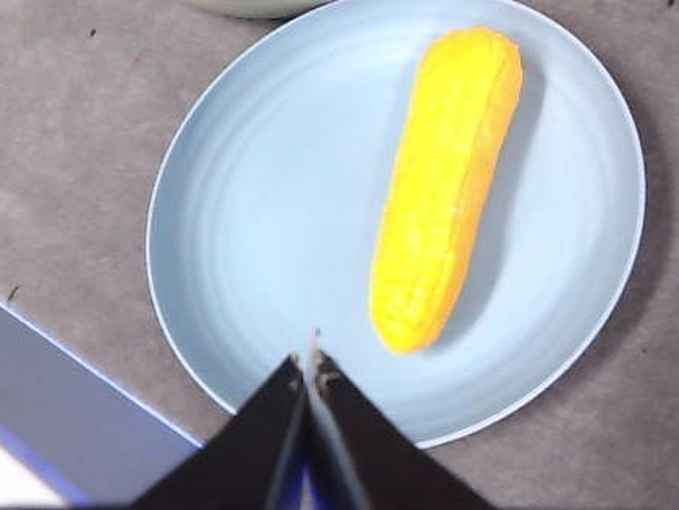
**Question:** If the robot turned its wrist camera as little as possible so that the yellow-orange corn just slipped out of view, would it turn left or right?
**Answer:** left

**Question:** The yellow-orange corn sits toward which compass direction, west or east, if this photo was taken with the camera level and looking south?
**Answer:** west

